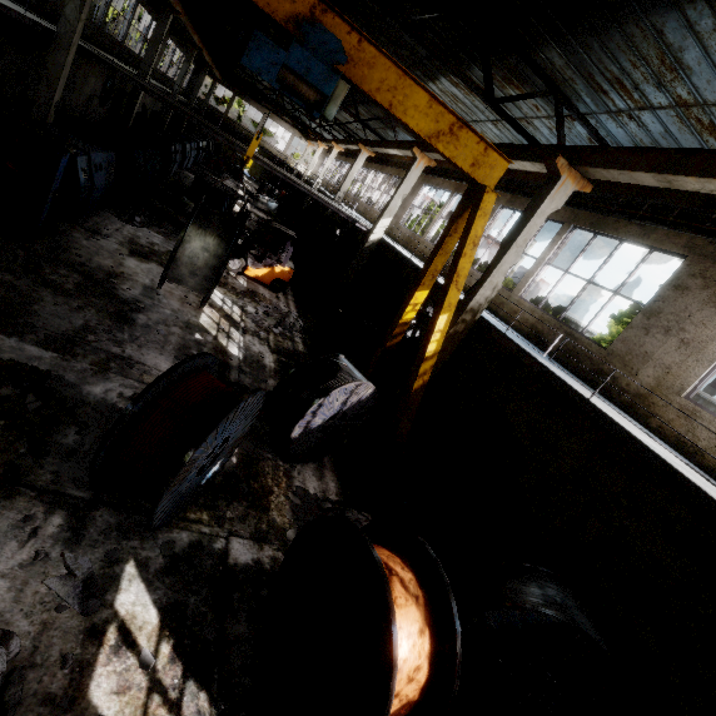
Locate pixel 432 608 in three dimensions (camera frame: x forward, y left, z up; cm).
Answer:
(415, -74, -252)

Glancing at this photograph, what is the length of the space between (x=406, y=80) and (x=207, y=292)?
17.7 ft

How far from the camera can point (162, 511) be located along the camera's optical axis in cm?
467

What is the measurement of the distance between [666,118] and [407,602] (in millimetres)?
10501

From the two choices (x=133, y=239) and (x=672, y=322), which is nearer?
(x=672, y=322)

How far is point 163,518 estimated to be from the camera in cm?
494

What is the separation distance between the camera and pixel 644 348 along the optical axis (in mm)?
9007

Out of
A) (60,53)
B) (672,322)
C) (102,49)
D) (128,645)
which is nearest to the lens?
(128,645)

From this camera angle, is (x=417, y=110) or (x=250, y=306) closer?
(x=417, y=110)

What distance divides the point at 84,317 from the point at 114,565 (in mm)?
5344

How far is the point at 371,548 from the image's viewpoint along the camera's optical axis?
393 centimetres

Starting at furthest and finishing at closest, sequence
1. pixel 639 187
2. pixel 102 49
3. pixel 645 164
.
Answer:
pixel 102 49 → pixel 639 187 → pixel 645 164

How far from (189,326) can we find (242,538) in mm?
5979

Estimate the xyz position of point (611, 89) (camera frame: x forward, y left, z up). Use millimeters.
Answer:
(8537, -5504, 5859)

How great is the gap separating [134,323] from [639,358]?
11.2 meters

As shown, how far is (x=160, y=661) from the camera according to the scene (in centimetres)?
409

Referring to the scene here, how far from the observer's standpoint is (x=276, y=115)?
164ft

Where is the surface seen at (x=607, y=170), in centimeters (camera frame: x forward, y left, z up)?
(784, -494, 372)

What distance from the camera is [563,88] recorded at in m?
9.55

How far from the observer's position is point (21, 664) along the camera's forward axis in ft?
11.5

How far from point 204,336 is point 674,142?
11.8m

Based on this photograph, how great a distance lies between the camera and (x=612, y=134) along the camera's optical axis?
10.1 metres

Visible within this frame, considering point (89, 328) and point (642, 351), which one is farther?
point (642, 351)
